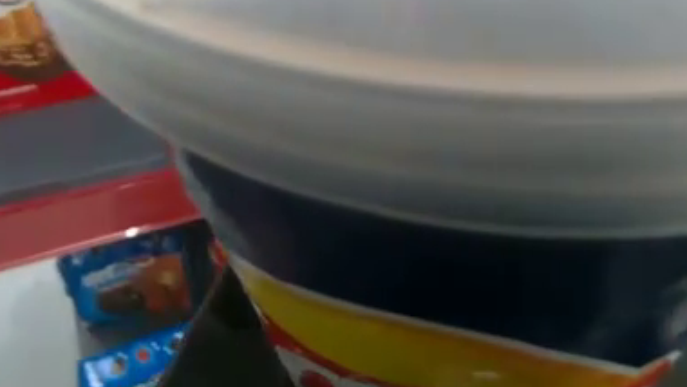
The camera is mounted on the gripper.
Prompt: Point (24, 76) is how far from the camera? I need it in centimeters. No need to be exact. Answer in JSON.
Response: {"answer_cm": 38}

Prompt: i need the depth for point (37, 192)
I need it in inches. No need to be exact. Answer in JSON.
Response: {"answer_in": 14}

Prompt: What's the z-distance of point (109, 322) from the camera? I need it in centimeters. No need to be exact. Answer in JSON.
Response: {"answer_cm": 73}

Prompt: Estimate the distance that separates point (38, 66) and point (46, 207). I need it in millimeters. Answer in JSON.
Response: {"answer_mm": 94}

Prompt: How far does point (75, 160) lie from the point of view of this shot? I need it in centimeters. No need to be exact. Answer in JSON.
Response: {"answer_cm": 37}

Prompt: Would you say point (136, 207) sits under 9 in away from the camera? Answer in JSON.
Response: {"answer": false}

